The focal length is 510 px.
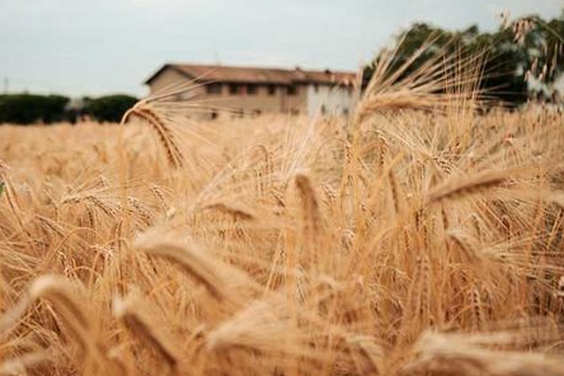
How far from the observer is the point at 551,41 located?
3.29 meters

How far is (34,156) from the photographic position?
200 inches

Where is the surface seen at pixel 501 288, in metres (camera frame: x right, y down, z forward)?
(0.61, 0.28, 1.52)

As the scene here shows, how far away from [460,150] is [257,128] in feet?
6.05

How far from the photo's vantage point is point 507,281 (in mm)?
1542

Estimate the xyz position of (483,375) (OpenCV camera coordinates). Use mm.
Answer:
(302, 283, 819)

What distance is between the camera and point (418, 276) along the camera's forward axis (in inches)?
64.2

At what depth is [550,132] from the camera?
9.89ft

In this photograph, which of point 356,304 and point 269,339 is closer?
point 269,339

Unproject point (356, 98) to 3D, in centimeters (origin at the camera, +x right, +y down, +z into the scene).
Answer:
(26, -31, 181)

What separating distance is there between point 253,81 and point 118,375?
35261mm

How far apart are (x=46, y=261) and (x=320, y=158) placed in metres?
1.05

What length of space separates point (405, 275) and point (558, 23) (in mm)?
2738

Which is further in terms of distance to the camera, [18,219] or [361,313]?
[18,219]

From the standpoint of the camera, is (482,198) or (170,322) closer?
(170,322)

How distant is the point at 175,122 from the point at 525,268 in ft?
3.66

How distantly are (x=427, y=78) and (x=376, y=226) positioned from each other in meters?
0.58

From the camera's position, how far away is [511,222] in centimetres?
212

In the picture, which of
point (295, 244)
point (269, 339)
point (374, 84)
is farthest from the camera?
point (374, 84)

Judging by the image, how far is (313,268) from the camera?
111 centimetres

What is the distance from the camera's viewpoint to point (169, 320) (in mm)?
1283

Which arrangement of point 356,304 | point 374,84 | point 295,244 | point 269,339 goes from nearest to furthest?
point 269,339 → point 356,304 → point 295,244 → point 374,84

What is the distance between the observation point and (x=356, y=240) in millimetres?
1435
